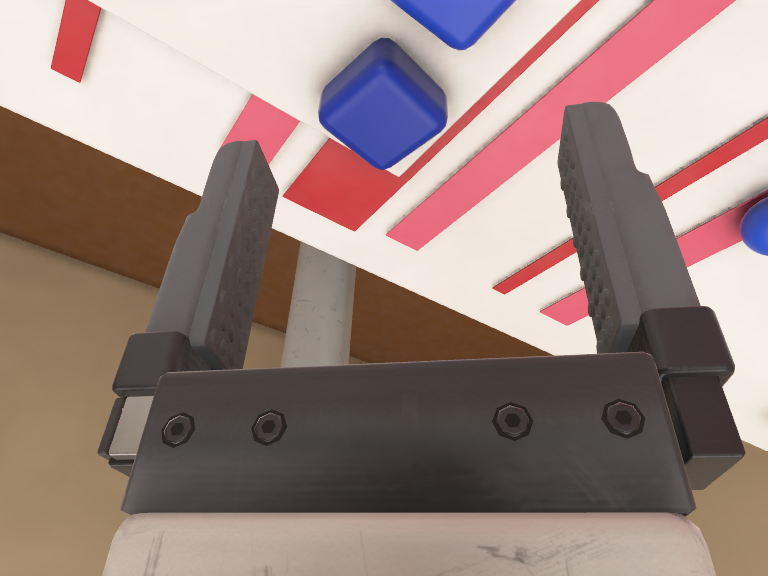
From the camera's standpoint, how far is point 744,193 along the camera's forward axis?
1.065 ft

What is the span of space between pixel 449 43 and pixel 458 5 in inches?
0.68

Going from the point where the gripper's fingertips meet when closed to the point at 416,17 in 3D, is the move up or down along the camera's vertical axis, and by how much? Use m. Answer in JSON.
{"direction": "up", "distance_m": 0.076}

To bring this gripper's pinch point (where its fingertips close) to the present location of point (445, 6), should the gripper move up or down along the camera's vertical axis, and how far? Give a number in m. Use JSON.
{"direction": "up", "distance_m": 0.078}

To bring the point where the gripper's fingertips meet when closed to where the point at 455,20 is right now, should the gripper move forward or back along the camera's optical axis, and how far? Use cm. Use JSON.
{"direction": "forward", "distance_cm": 8.6}

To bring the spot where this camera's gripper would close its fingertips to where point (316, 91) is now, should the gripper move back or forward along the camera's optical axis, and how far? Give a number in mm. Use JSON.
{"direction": "forward", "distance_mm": 143}

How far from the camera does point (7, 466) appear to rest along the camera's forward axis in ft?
4.306

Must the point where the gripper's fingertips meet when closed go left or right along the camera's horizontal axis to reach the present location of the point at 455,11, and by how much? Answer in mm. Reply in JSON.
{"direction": "right", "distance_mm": 22}

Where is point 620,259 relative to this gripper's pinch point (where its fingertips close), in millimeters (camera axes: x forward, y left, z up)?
(-37, -34, -28)

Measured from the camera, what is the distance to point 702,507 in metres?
1.603

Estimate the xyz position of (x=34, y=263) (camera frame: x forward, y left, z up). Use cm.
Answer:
(156.5, 103.0, 7.2)

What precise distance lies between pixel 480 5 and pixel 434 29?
20 mm

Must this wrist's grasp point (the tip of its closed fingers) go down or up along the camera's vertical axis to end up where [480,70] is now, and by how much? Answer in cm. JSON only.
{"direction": "up", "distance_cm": 7.2}

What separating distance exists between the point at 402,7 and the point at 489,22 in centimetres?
3.5

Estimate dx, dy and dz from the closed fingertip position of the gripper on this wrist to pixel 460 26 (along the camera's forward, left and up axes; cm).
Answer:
(8.8, -2.5, 7.3)

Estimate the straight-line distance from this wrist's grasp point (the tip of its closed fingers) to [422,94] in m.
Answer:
0.133

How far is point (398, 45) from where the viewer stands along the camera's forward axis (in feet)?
0.804

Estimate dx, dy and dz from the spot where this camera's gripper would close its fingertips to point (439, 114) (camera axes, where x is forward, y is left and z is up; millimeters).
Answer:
(127, -21, 50)

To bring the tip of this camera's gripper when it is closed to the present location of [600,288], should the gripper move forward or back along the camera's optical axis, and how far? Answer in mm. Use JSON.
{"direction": "back", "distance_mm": 33}

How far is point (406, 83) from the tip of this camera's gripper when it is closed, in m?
0.129
